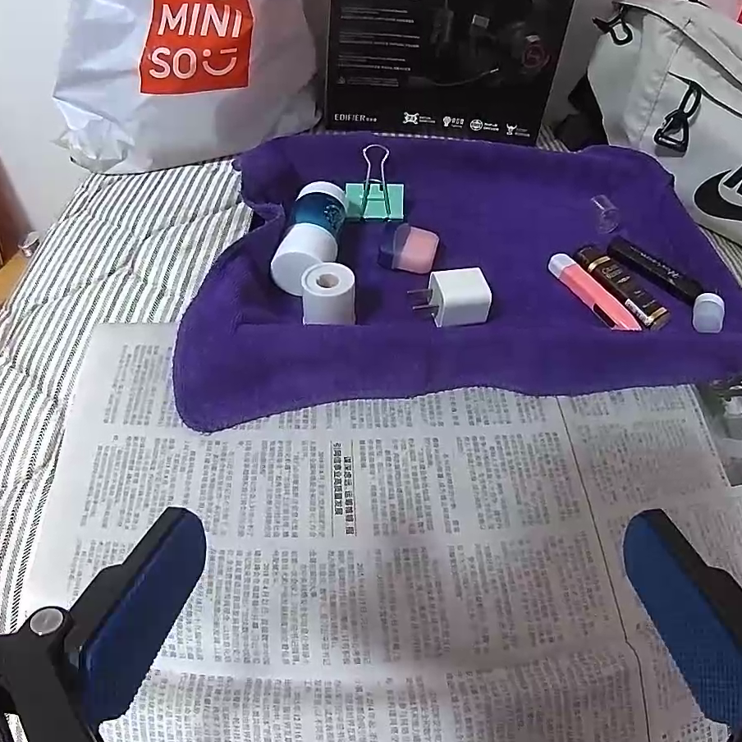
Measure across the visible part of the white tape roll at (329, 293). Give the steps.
True size ≈ 2.8 cm
Edges: (301, 294), (355, 293)
Size in the image = sqrt((355 - 301)^2 + (294 - 293)^2) = 54 px
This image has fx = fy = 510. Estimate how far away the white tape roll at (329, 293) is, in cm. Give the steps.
Depth = focal length * true size / size in the image = 510 * 2.8 / 54 = 26.4 cm
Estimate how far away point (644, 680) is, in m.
0.173
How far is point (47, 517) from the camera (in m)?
0.192
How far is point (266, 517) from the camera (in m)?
0.213
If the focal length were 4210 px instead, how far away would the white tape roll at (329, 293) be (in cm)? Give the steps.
Depth = focal length * true size / size in the image = 4210 * 2.8 / 54 = 218.3 cm
